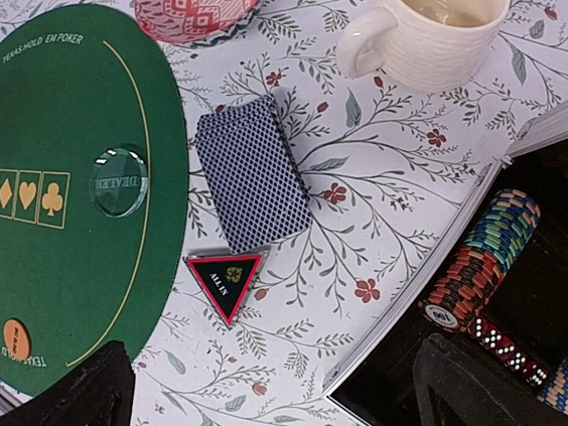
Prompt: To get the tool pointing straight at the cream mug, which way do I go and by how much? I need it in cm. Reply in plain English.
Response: Move 14.1 centimeters to the right and 12.2 centimeters up.

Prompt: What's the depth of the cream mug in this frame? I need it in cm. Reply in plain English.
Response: Around 23.6 centimeters.

